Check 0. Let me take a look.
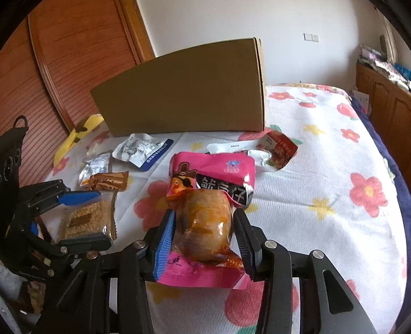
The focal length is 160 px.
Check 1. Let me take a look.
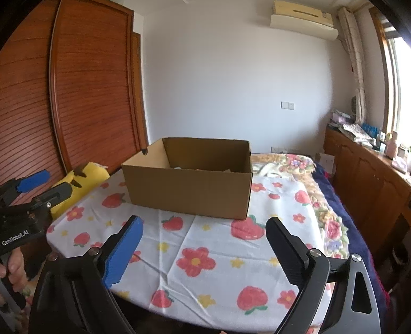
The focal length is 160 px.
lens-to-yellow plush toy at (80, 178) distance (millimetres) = 626
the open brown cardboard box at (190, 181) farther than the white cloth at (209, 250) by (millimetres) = 53
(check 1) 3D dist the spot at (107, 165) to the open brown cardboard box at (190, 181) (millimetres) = 899
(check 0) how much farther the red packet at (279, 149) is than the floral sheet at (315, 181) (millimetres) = 22
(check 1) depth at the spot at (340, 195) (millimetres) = 1298
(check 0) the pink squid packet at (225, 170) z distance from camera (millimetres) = 111
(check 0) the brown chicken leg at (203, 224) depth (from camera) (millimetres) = 81
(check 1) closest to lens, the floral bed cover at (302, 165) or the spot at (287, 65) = floral bed cover at (302, 165)
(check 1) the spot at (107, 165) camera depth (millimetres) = 970
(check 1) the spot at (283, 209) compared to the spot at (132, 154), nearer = spot at (283, 209)
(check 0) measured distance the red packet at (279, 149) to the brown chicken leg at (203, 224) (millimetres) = 116
